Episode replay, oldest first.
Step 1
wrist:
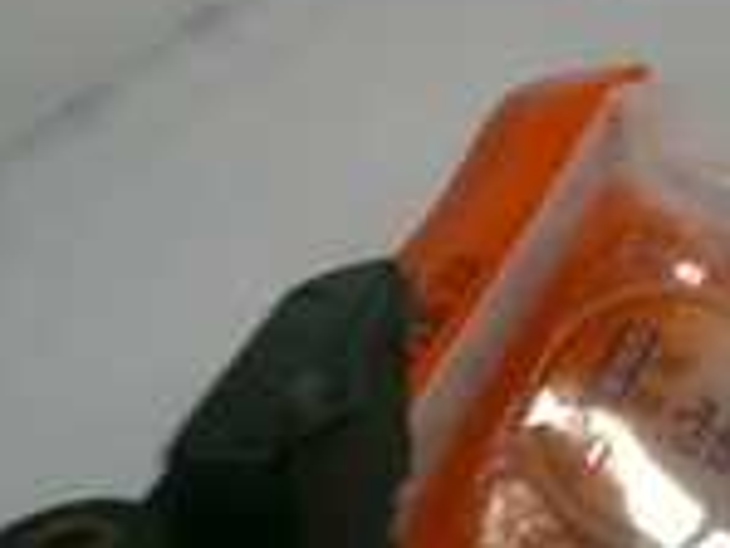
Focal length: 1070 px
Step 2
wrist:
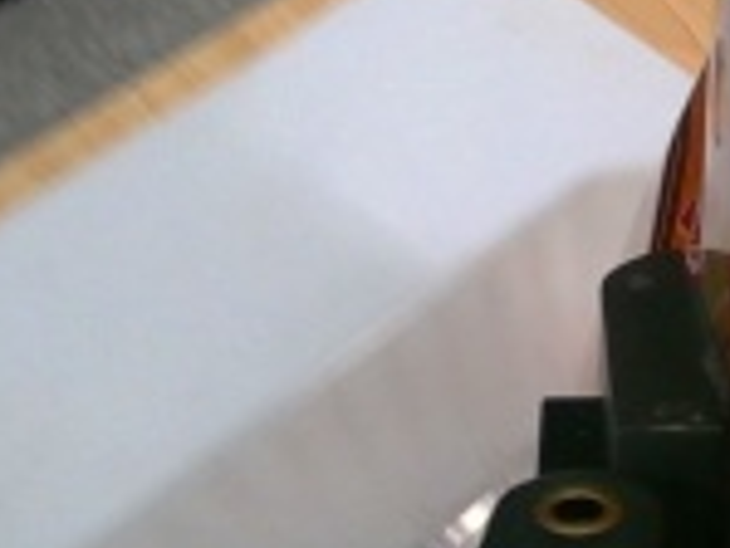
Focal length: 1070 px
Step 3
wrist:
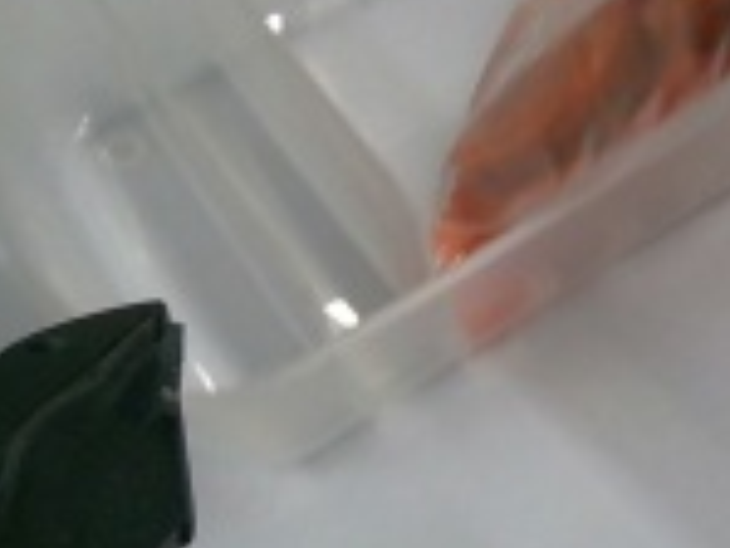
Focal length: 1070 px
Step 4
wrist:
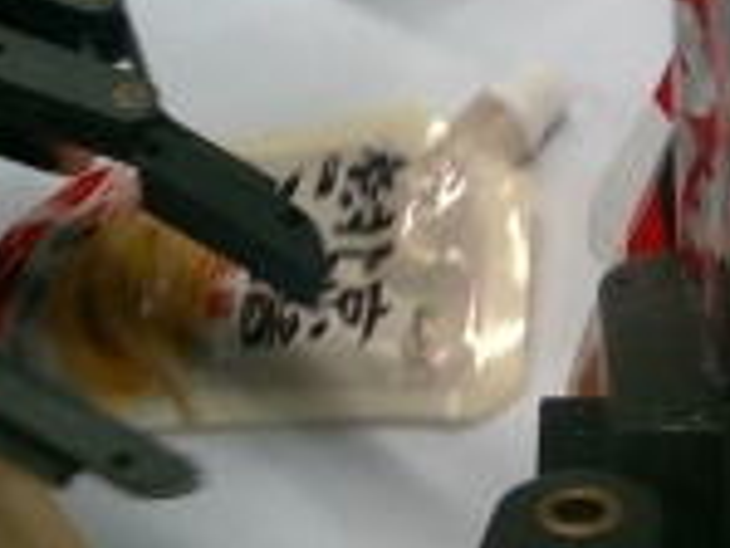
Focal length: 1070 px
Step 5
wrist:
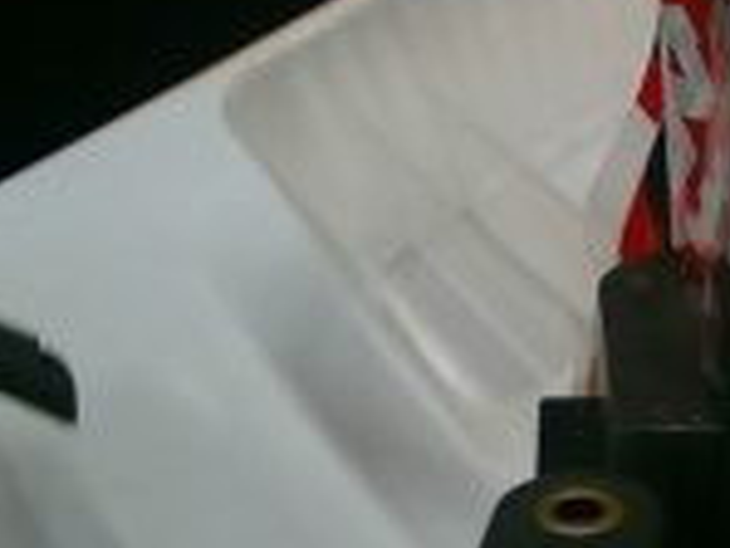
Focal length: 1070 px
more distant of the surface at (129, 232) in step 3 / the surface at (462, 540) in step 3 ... The surface at (129, 232) in step 3.
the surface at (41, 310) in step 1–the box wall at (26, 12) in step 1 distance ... 46 mm.
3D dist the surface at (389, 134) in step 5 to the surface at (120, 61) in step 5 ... 810 mm.
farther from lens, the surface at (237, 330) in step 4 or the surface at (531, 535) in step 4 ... The surface at (237, 330) in step 4.
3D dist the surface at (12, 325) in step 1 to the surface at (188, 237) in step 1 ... 30 mm.
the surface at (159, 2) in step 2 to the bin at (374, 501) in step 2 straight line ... 1199 mm.
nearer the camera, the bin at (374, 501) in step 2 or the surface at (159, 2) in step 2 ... The bin at (374, 501) in step 2.
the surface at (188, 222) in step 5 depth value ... 464 mm.
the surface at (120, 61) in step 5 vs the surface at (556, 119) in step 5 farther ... The surface at (120, 61) in step 5.
